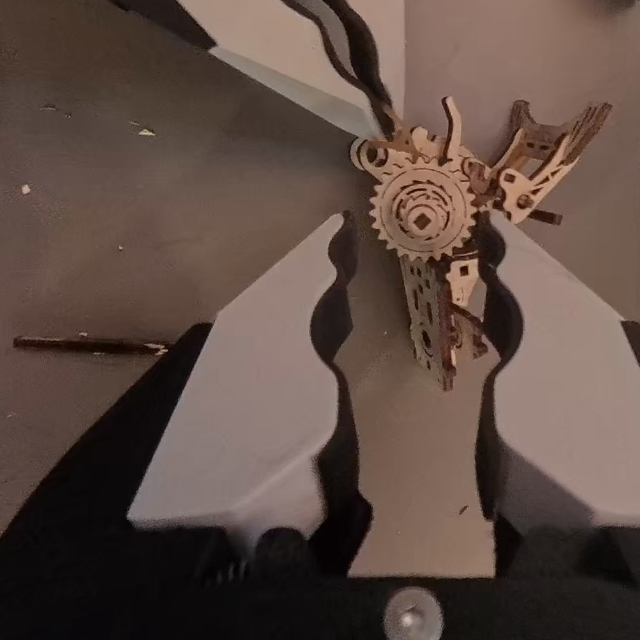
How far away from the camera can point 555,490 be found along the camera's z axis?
63 millimetres

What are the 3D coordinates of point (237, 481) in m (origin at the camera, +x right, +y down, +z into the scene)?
(-0.009, 0.020, 0.072)

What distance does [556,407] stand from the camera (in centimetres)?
7.3

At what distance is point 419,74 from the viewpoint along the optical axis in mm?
183

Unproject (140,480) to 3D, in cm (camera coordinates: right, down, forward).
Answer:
(-2.1, 2.0, 7.4)

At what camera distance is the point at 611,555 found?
0.059m

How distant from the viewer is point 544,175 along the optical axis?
148 mm

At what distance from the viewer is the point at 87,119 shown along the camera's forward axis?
19.4 centimetres

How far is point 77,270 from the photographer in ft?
0.687

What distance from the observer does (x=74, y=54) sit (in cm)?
18.9

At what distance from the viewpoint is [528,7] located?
0.569 feet

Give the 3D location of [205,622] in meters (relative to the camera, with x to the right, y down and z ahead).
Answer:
(-0.009, 0.028, 0.056)
